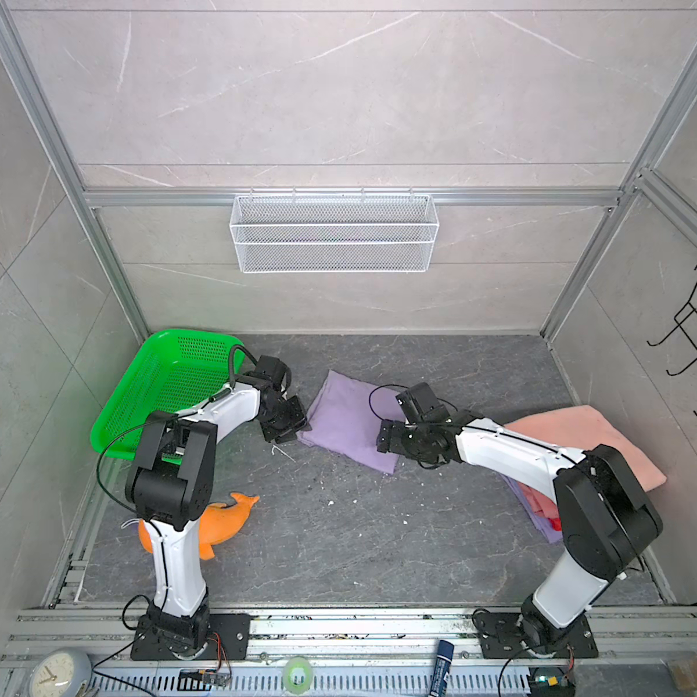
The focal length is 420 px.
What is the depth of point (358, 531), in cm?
87.4
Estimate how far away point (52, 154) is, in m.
0.84
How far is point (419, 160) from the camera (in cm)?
88.3
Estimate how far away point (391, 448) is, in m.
0.83
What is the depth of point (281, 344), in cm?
121.0
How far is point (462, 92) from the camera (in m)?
0.79
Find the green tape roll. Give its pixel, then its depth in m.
(295, 662), 0.723 m
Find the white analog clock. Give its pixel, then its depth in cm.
(60, 672), 68.4 cm
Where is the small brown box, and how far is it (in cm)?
(689, 673), 67.7 cm
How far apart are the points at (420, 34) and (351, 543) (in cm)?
93.9
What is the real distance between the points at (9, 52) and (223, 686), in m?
1.13
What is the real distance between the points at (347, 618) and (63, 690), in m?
0.47
